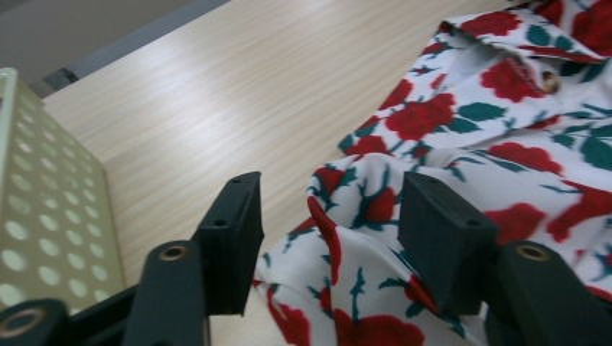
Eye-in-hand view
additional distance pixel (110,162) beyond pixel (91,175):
3cm.
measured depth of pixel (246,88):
26cm.
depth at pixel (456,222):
7cm.
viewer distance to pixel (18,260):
12cm.
